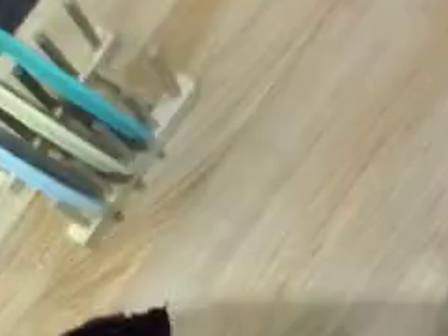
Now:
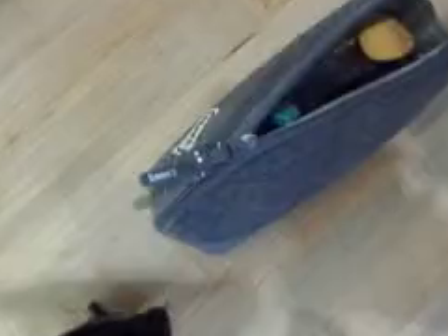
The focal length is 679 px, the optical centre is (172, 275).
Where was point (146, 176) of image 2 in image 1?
out of view
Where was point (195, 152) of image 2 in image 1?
out of view
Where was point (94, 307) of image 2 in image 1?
out of view
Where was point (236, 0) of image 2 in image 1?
out of view
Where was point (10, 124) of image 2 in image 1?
[274, 271]
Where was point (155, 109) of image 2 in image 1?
[439, 215]
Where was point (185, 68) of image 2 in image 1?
out of view
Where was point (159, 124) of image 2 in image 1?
out of view
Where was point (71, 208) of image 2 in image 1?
out of view
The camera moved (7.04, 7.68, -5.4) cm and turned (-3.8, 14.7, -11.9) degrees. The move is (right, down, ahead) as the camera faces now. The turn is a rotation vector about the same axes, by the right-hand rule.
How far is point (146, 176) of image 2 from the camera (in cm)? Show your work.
In image 1: out of view, so can't triangulate
Estimated depth ≈ 46.7 cm
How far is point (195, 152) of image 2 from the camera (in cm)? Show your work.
In image 1: out of view, so can't triangulate
Estimated depth ≈ 41.5 cm
